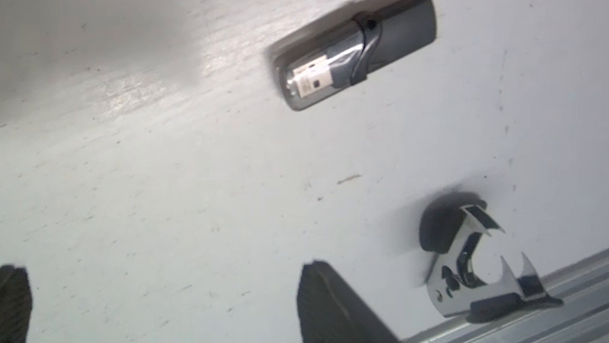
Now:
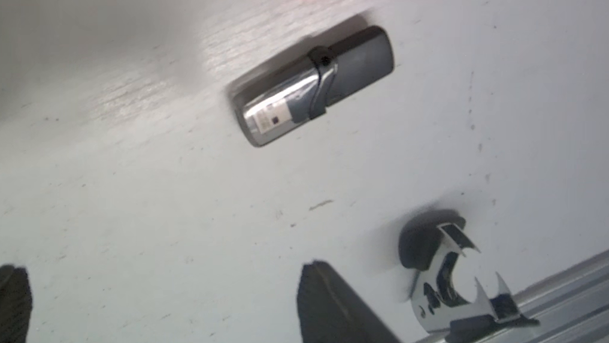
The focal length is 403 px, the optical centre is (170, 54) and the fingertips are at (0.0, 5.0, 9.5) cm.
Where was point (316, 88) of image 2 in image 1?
[359, 53]
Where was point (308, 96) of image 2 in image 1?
[350, 61]
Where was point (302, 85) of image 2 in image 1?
[346, 49]
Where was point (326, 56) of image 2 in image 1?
[372, 19]
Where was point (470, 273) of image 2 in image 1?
[495, 253]
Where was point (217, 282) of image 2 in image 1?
[240, 254]
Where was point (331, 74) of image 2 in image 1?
[375, 40]
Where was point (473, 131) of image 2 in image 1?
[501, 112]
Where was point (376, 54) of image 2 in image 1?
[420, 22]
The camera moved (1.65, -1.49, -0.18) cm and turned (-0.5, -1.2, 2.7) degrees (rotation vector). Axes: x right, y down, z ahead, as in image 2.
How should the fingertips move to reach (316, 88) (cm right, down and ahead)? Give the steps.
Match in image 1: (359, 53)
Lens distortion: small
With the camera's turn undone = (359, 53) rotated by (0.5, 1.2, -2.7) degrees = (369, 40)
Shift in x = 369 - 316 = 53 px
Pixels from centre = 369 - 170 = 199 px
Depth = (focal length * move right - pixels from centre * move ahead) / shift = (403 * 1.65 - 199 * (-0.18)) / 53 = (664.95 - (-35.82)) / 53 = 700.77 / 53 = 13.2 cm
Right of the camera = (x - centre x) * depth / focal length = (316 - 170) * 13.2 / 403 = 4.8 cm
Down from the camera = (y - centre y) * depth / focal length = (88 - 54) * 13.2 / 403 = 1.1 cm
Offset = (right, down, depth) - fingertips = (4.8, 1.1, 13.2) - (0.0, 5.0, 9.5) = (4.8, -3.9, 3.7) cm
Is that point where the fingertips would close? no
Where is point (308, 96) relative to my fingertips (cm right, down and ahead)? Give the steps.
Match in image 1: (350, 61)
Lens distortion: small
With the camera's turn undone = (350, 61) rotated by (0.5, 1.2, -2.7) degrees = (360, 49)
Shift in x = 360 - 308 = 52 px
Pixels from centre = 360 - 170 = 190 px
Depth = (focal length * move right - pixels from centre * move ahead) / shift = (403 * 1.65 - 190 * (-0.18)) / 52 = (664.95 - (-34.2)) / 52 = 699.15 / 52 = 13.4 cm
Right of the camera = (x - centre x) * depth / focal length = (308 - 170) * 13.4 / 403 = 4.6 cm
Down from the camera = (y - centre y) * depth / focal length = (96 - 54) * 13.4 / 403 = 1.4 cm
Offset = (right, down, depth) - fingertips = (4.6, 1.4, 13.4) - (0.0, 5.0, 9.5) = (4.6, -3.6, 3.9) cm
Is that point where the fingertips would close? no
